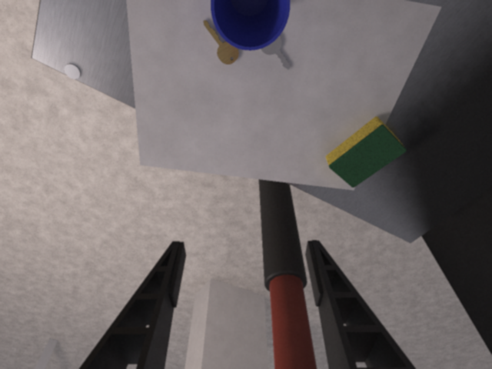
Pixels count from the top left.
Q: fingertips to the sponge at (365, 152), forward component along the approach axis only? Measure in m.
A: The sponge at (365, 152) is 0.270 metres ahead.
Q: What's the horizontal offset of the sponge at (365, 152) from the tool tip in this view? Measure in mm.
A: Should be 167 millimetres right.
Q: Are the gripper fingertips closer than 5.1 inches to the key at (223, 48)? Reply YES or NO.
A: NO
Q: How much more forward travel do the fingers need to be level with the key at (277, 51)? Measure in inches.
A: Looks like 11.6 inches.
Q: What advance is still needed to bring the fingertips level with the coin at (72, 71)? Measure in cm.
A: The coin at (72, 71) is 29.9 centimetres ahead.
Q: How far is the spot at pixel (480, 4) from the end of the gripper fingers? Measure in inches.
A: The gap is 15.7 inches.
